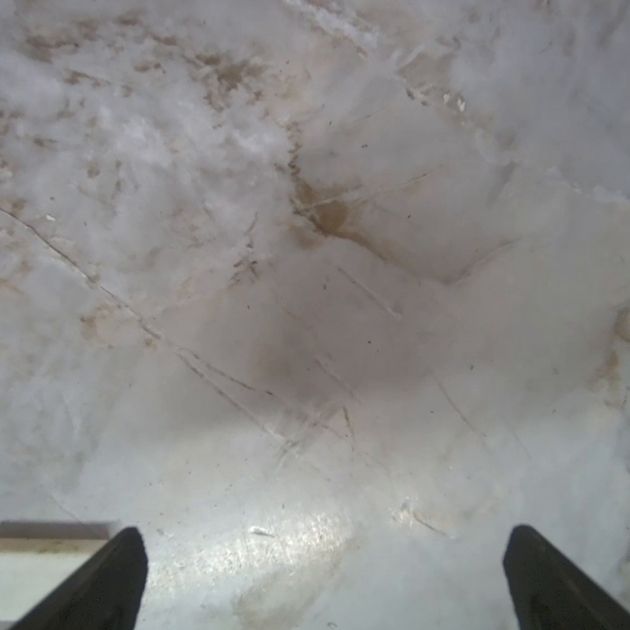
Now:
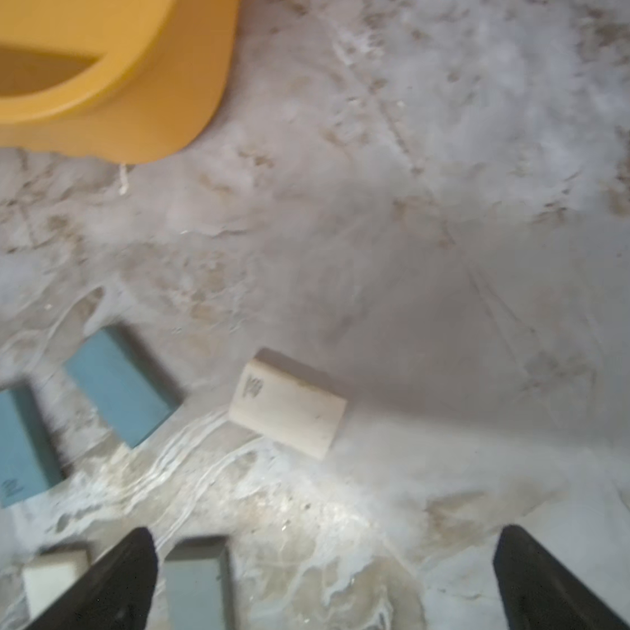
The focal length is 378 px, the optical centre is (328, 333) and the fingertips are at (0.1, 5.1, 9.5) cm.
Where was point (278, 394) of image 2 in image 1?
[19, 573]
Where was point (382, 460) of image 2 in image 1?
[172, 583]
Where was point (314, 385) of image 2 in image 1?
[66, 541]
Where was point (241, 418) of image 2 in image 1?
out of view
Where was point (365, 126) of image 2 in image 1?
[22, 253]
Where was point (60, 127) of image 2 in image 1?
out of view
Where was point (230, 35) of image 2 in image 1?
out of view
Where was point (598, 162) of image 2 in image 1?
[270, 204]
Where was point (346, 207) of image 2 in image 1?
[34, 342]
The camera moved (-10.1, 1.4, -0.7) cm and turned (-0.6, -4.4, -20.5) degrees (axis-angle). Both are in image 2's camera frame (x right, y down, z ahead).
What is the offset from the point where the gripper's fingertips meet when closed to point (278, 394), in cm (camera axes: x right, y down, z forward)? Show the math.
In image 1: (19, 573)
Lens distortion: small
Corrected for the turn = (19, 573) rotated by (0.6, 4.4, 20.5) degrees = (8, 443)
Disparity in x = 8 - 278 = -270 px
Pixels from centre = 8 - 328 = -320 px
Depth = (focal length * move right - pixels from centre * move ahead) / disparity = (378 * (-10.1) - (-320) * (-0.7)) / (-270) = (-3817.8 - 224) / (-270) = -4041.8 / (-270) = 15.0 cm
Right of the camera = (x - centre x) * depth / focal length = (278 - 328) * 15.0 / 378 = -2.0 cm
Down from the camera = (y - centre y) * depth / focal length = (394 - 333) * 15.0 / 378 = 2.4 cm
From the fingertips = (right, down, depth) - fingertips = (-2.0, 2.4, 15.0) - (0.1, 5.1, 9.5) = (-2.1, -2.7, 5.5) cm
Between the fingers? no
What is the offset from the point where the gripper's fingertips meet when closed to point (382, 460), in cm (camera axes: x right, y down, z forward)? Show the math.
In image 1: (172, 583)
Lens distortion: small
Corrected for the turn = (172, 583) rotated by (0.6, 4.4, 20.5) degrees = (132, 506)
Disparity in x = 132 - 382 = -250 px
Pixels from centre = 132 - 328 = -196 px
Depth = (focal length * move right - pixels from centre * move ahead) / disparity = (378 * (-10.1) - (-196) * (-0.7)) / (-250) = (-3817.8 - 137.2) / (-250) = -3955 / (-250) = 15.8 cm
Right of the camera ~ 2.3 cm
Down from the camera ~ 5.0 cm
From the fingertips = (right, down, depth) - fingertips = (2.3, 5.0, 15.8) - (0.1, 5.1, 9.5) = (2.2, -0.1, 6.3) cm
Between the fingers? no
